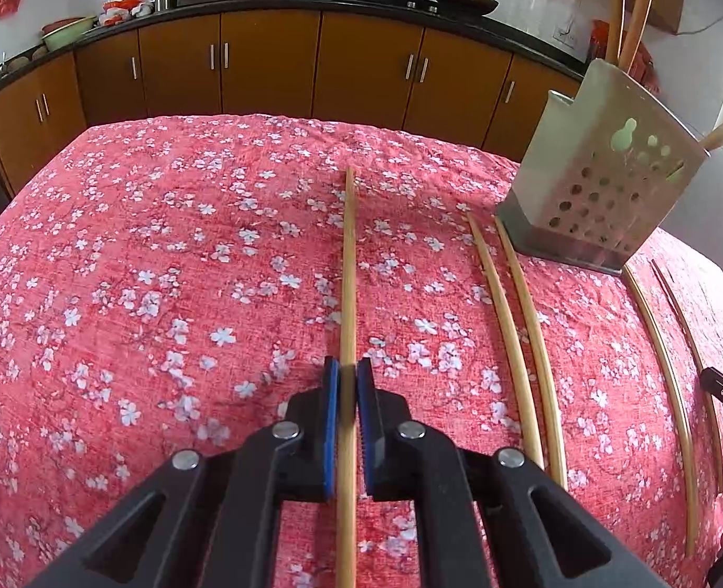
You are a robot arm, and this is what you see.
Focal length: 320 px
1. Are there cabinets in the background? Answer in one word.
Yes
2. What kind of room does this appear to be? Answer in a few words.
A kitchen
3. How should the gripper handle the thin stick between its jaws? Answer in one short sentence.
Hold it firmly but gently so it doesn't slip or snap.
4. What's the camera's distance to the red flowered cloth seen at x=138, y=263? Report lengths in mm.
The scene depth at the red flowered cloth seen at x=138, y=263 is 147 mm.
